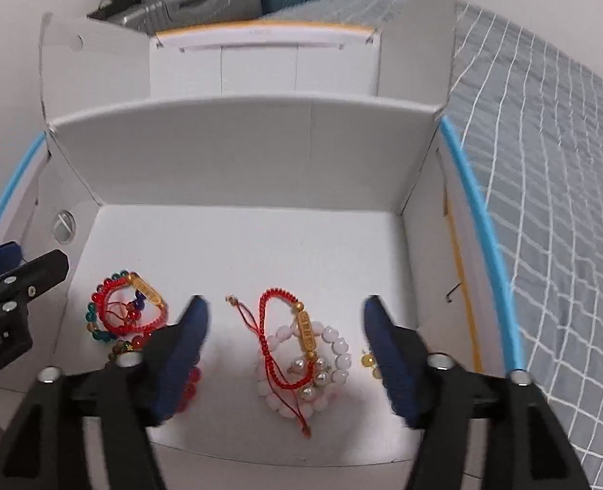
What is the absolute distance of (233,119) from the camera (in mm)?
193

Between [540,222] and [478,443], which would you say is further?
[540,222]

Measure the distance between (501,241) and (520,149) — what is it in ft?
0.713

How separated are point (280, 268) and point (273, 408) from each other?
114 millimetres

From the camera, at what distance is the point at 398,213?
0.274 m

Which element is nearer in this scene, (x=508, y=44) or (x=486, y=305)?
(x=486, y=305)

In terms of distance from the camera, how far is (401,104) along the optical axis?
0.585 ft

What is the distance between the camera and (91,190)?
255 millimetres

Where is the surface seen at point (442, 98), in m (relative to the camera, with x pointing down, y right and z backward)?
(-0.102, 0.101, -0.174)

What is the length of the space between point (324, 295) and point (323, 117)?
13.5 cm

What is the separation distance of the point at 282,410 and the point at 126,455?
0.168m

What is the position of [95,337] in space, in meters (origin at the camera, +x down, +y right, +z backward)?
(0.083, -0.177, -0.203)

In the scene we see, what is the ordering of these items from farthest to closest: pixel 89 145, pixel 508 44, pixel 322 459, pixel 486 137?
pixel 508 44, pixel 486 137, pixel 89 145, pixel 322 459

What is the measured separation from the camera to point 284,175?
24.0 cm

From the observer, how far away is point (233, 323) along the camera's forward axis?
0.730 ft

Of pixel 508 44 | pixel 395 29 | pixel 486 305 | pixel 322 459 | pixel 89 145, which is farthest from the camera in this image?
pixel 508 44

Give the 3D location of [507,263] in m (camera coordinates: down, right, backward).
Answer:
(0.022, 0.205, -0.244)

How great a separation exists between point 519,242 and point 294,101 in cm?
26.9

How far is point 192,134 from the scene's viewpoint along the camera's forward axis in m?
0.203

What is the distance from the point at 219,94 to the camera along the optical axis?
18.1 cm

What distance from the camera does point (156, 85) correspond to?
36.2cm

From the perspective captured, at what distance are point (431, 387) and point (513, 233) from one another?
0.280 m

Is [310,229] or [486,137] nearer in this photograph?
[310,229]
